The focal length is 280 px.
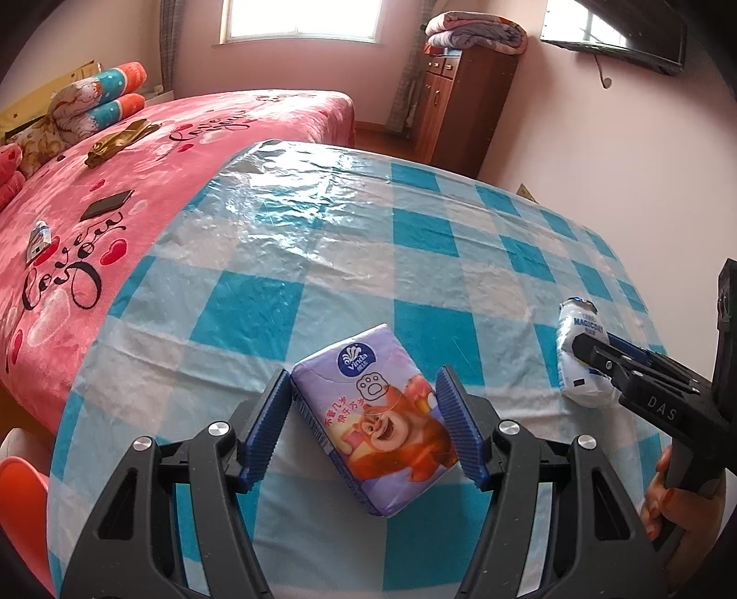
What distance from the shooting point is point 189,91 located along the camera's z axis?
175.0cm

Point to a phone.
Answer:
[107, 204]

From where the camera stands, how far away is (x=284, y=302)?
0.531ft

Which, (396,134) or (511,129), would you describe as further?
(396,134)

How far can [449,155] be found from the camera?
4.541 feet

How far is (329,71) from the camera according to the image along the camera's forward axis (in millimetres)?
1809

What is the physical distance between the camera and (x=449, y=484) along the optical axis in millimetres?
111

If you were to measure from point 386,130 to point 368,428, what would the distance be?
2.610 m

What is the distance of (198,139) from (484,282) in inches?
30.82

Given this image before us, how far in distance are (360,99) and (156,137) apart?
6.448 ft

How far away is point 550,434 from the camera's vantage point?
0.435ft

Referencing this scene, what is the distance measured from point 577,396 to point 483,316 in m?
0.092

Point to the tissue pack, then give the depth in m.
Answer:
(378,415), 0.101 m

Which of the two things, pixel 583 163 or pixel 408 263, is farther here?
pixel 583 163

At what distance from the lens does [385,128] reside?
7.101 feet

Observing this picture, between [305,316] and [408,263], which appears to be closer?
[305,316]

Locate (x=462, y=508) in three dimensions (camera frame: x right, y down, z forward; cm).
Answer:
(4.7, 10.0, 10.3)

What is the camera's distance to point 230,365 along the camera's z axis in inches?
5.12

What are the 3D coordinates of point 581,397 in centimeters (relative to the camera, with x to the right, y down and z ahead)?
(14.8, 6.6, 14.2)
